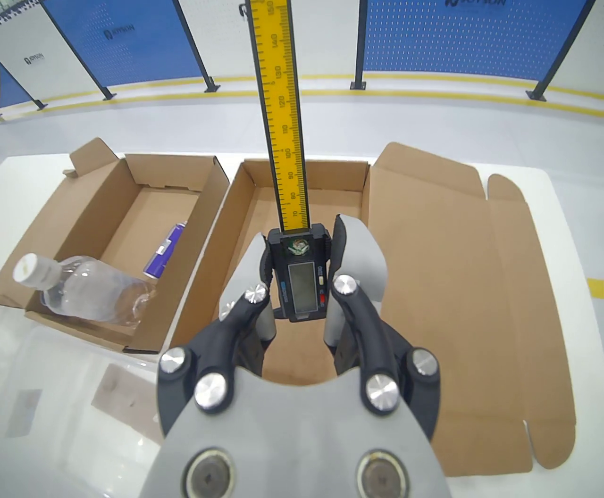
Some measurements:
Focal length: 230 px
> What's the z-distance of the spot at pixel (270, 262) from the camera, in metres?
0.117 m, roughly.
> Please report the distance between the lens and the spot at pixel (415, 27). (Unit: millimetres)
It's 1544 mm away.
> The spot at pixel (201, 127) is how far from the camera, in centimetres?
The camera is 201.7 cm from the spot at pixel (201, 127).
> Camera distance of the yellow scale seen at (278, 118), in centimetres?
9.8 cm or so.
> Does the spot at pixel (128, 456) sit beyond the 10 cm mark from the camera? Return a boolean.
true
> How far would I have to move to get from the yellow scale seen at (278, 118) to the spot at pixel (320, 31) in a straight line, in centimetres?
It comes to 227.4 cm.
